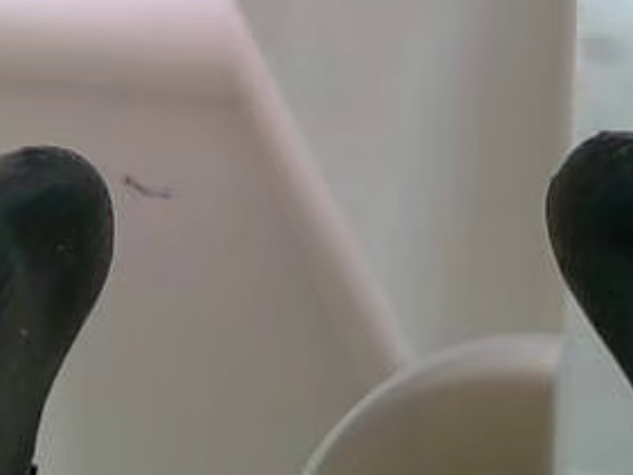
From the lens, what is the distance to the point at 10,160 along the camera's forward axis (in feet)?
0.296

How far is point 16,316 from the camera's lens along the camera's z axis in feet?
0.248

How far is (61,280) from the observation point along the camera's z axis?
0.088 m

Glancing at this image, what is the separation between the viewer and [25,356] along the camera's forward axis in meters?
0.078

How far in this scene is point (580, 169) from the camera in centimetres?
9.9
